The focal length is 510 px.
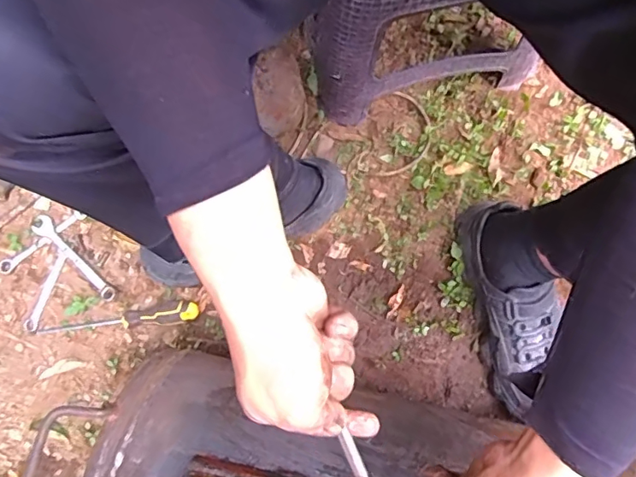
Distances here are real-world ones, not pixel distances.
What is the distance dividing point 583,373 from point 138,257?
24.68 inches

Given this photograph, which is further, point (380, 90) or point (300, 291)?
point (380, 90)

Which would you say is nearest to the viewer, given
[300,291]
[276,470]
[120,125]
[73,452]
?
[120,125]

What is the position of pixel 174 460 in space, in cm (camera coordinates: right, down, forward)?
(-12.3, 19.0, 43.2)

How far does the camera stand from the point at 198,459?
42.6cm

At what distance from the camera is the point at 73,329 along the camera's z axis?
0.732 meters

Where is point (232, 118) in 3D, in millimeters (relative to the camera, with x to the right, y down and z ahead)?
(-44, -62, 266)

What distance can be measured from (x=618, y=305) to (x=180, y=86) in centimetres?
25.2

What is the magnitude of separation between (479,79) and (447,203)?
0.637ft

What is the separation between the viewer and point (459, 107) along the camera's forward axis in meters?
0.762

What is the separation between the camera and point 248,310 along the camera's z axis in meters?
0.280

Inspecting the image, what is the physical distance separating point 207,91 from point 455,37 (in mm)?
633

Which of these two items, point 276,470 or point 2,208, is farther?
point 2,208

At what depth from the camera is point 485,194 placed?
739 mm

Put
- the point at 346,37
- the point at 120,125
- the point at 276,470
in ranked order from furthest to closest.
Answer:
the point at 346,37 → the point at 276,470 → the point at 120,125

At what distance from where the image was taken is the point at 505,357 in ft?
2.103

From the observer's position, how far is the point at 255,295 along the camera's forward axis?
0.283 meters

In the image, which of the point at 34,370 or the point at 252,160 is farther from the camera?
the point at 34,370

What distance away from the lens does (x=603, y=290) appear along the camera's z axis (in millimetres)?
278

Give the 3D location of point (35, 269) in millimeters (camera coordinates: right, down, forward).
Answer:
(-414, 46, 755)

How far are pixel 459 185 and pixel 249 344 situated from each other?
53.7 centimetres

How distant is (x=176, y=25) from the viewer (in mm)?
242

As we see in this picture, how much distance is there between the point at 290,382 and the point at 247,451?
192 mm
